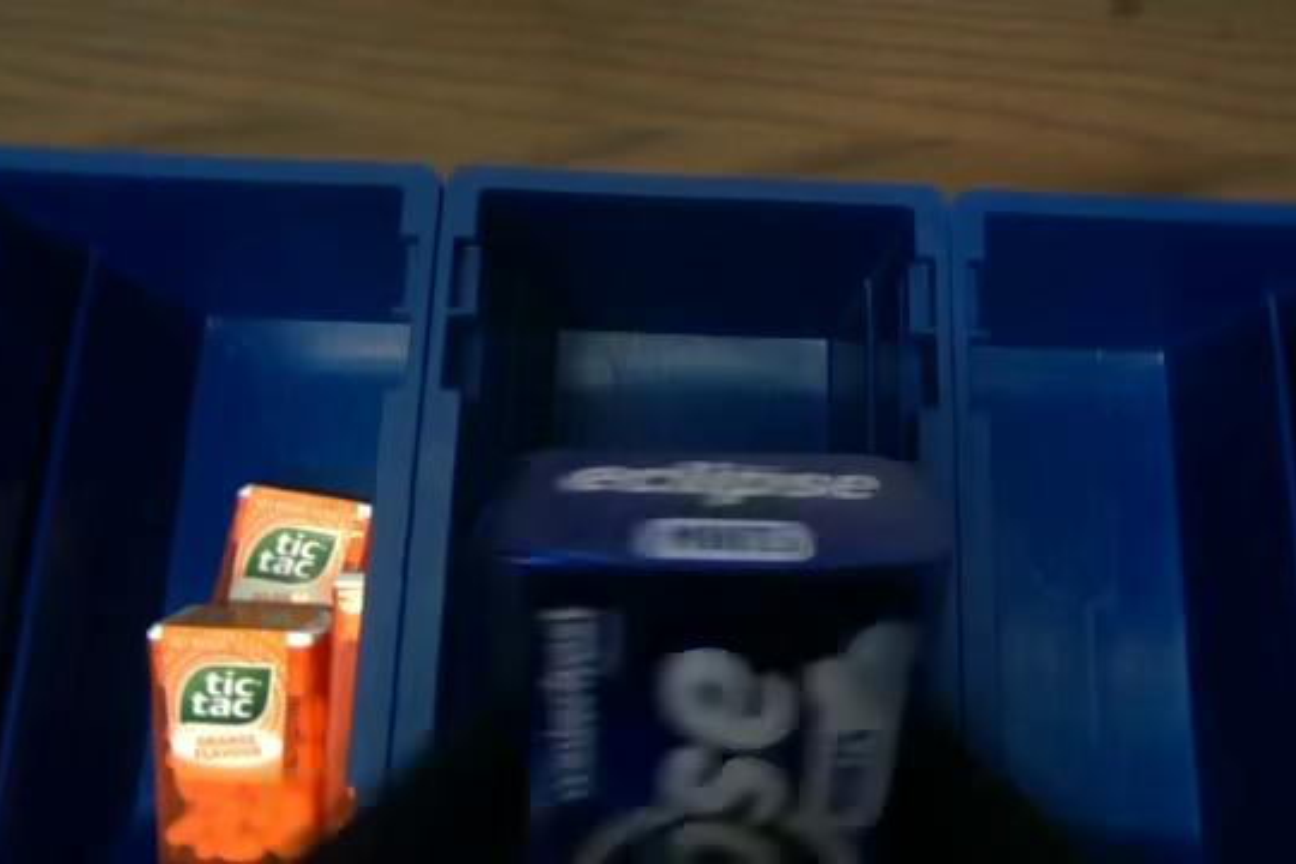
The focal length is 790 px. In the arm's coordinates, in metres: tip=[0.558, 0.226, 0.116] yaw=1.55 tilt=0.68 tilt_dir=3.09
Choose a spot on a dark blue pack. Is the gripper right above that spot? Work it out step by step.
Dark blue pack: pixel (702, 649)
Going straight down, the gripper lands at: (720, 681)
Error right in the image ≈ -0.003 m
Error up in the image ≈ 0.006 m
Image right, in the arm's axes = (cos(yaw), sin(yaw)) = (cos(1.55), sin(1.55)) = (0.021, 1.000)
Image up, in the arm's axes = (-sin(yaw), cos(yaw)) = (-1.000, 0.021)
Move = error right × image right + error up × image up = -0.003 × (0.021, 1.000) + 0.006 × (-1.000, 0.021) = (-0.006, -0.003) m
Goal = tip + move = (0.558, 0.226) + (-0.006, -0.003) = (0.552, 0.223) m
Distance to move = √((-0.006)² + (-0.003)²) = 0.007 m
Lined up (within 0.02 m)? 0.007 < 0.02, so yes
